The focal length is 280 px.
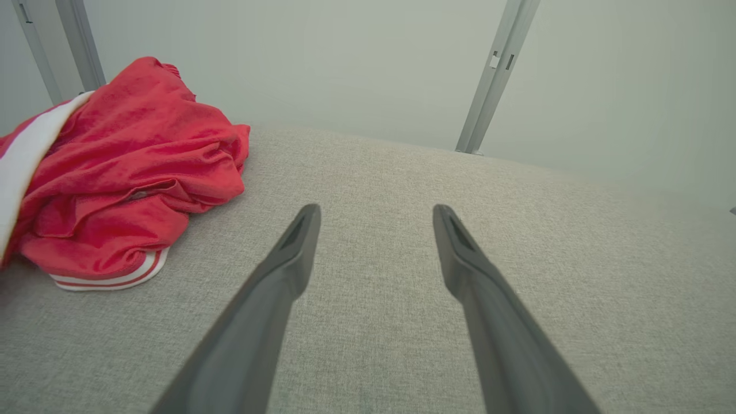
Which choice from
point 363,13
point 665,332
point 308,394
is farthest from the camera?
point 363,13

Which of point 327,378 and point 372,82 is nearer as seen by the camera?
point 327,378

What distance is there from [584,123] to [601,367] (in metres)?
0.730

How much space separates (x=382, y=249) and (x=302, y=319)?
8.7cm

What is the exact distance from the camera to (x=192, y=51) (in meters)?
0.609

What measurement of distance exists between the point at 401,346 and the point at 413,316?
23 millimetres

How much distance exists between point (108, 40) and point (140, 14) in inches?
4.13

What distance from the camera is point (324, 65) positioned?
0.632m

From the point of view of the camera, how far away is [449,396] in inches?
6.50

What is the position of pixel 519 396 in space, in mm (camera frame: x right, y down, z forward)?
(30, 39, 54)

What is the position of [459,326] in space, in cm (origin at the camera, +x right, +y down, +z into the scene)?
(6.5, 9.1, 19.9)

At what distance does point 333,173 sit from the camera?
0.325 m

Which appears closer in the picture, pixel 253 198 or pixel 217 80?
pixel 253 198

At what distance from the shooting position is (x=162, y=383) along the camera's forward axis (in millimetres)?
147

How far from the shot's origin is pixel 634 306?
9.18 inches

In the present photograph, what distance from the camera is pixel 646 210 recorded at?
0.385 metres

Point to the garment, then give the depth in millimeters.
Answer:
(115,173), 175 millimeters

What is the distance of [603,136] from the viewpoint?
733 mm
